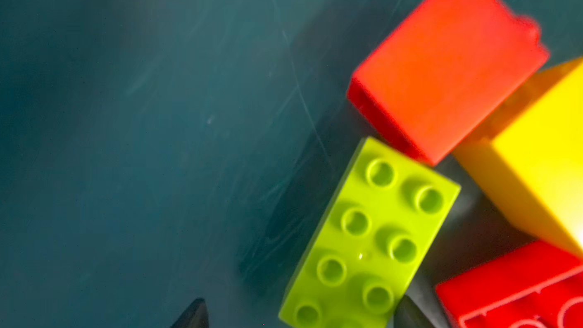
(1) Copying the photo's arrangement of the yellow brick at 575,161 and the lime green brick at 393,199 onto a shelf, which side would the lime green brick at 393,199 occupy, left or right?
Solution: left
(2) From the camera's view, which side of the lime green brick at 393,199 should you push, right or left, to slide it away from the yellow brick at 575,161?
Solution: right
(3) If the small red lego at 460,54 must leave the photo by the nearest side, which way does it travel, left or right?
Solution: right
